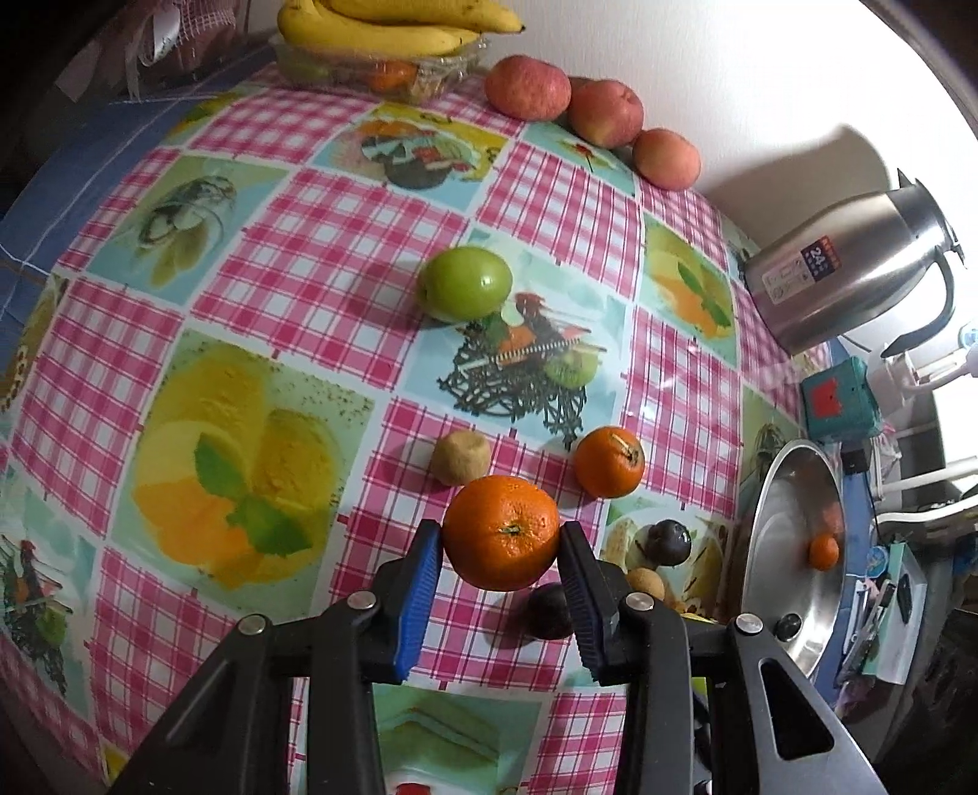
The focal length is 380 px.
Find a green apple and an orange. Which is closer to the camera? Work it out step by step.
Green apple: pixel (466, 282), depth ~ 16.1 cm
Orange: pixel (500, 528), depth ~ 11.1 cm
Depths: 11.1 < 16.1
Closer to the camera: orange
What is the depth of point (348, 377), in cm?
16.6
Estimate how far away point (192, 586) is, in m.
0.12
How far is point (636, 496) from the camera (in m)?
0.21
